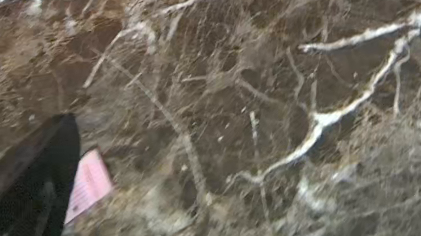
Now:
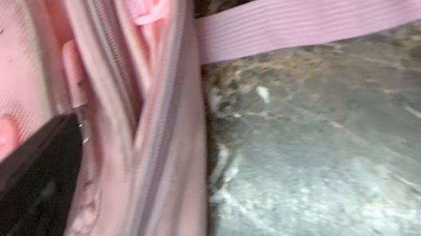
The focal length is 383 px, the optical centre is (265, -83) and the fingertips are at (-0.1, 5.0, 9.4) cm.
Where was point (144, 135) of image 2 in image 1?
out of view
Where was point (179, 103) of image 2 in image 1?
out of view
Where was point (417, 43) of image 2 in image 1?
[91, 228]
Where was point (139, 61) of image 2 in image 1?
out of view
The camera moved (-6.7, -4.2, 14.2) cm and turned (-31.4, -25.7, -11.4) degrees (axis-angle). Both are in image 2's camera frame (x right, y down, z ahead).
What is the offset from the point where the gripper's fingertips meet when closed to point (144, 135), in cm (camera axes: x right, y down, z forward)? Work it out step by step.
Match in image 1: out of view, so can't triangulate
Estimated depth ≈ 17.1 cm
Right of the camera ≈ -5.4 cm
Down from the camera ≈ 9.1 cm
From the fingertips = (right, down, depth) - fingertips = (-5.4, 9.1, 17.1) - (-0.1, 5.0, 9.4) = (-5.3, 4.1, 7.7) cm
Is that point where the fingertips would close? no
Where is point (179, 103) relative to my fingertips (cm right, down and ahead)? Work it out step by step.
Match in image 1: out of view, so can't triangulate
Estimated depth ≈ 17.5 cm
Right of the camera ≈ -3.9 cm
Down from the camera ≈ 8.0 cm
From the fingertips = (right, down, depth) - fingertips = (-3.9, 8.0, 17.5) - (-0.1, 5.0, 9.4) = (-3.8, 3.0, 8.1) cm
Is that point where the fingertips would close? no
